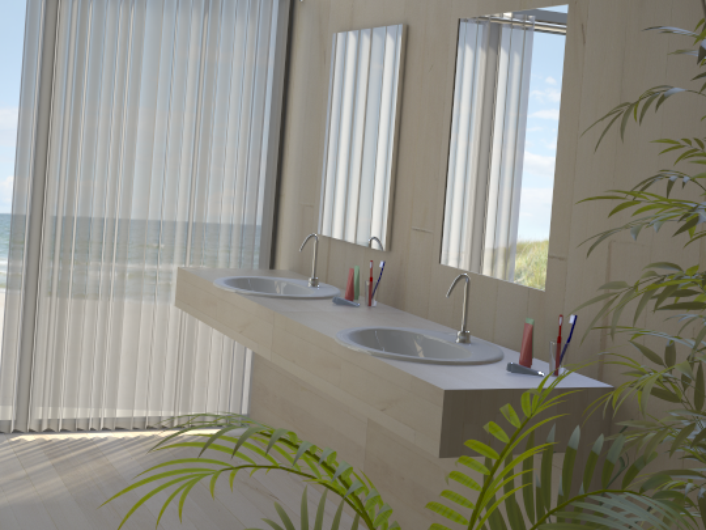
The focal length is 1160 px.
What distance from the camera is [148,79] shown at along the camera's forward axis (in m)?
5.08

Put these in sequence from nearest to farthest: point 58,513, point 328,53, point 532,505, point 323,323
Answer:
point 532,505
point 323,323
point 58,513
point 328,53

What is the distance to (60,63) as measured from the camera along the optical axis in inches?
193

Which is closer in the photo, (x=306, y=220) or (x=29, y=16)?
(x=29, y=16)

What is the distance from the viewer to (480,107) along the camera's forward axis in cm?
388

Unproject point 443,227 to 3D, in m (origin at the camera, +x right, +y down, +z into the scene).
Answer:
(0.32, -0.14, 4.09)

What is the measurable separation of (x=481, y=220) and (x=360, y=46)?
1.18 m

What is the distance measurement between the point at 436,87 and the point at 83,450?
218 cm

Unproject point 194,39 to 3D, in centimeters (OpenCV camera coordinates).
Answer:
(-72, -102, 515)

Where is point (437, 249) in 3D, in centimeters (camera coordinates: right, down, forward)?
(30, -6, 412)

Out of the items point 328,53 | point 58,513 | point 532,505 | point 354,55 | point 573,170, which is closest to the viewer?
point 532,505

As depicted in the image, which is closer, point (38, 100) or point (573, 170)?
point (573, 170)

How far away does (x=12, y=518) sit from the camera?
160 inches

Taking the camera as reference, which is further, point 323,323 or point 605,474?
point 323,323

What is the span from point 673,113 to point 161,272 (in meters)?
2.85

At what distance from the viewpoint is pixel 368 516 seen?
65.7 inches

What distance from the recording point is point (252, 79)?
5240 mm

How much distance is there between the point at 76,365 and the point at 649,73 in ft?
9.78

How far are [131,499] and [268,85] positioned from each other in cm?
200

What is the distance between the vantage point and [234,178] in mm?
5277

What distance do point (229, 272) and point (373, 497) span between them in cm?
351

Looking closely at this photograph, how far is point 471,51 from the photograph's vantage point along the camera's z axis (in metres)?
3.94

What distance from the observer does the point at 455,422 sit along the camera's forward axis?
9.89 feet
